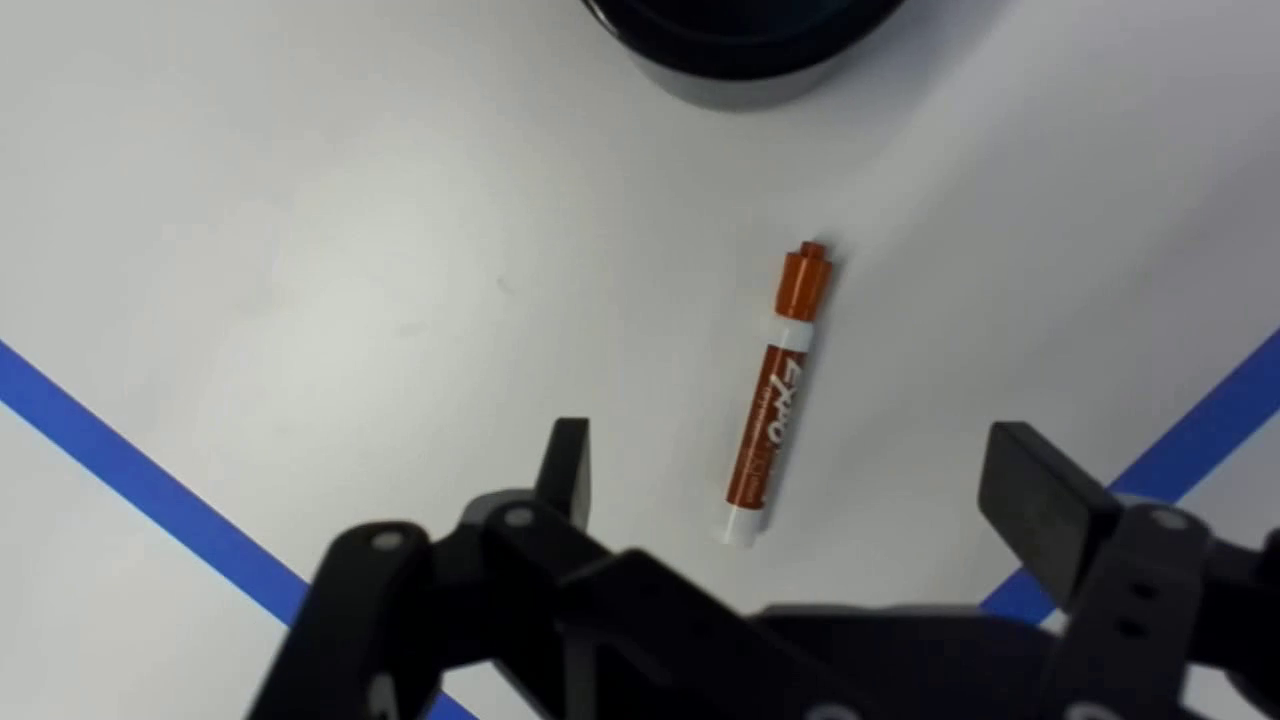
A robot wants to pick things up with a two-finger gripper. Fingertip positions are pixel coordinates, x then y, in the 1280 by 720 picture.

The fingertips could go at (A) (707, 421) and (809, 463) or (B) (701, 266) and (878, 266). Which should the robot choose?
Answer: A

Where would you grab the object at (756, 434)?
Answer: [[724, 387], [817, 408]]

